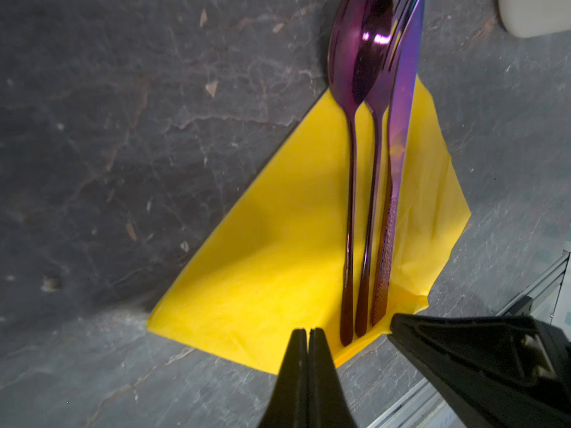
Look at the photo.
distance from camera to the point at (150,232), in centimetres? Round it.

roughly 11 centimetres

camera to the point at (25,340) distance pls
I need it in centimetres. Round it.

roughly 10 centimetres

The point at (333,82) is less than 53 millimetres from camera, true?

no

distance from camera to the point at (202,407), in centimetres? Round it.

roughly 14 centimetres

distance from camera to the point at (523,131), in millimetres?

roughly 246 millimetres

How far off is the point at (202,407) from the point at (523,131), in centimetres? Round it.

roughly 38 centimetres

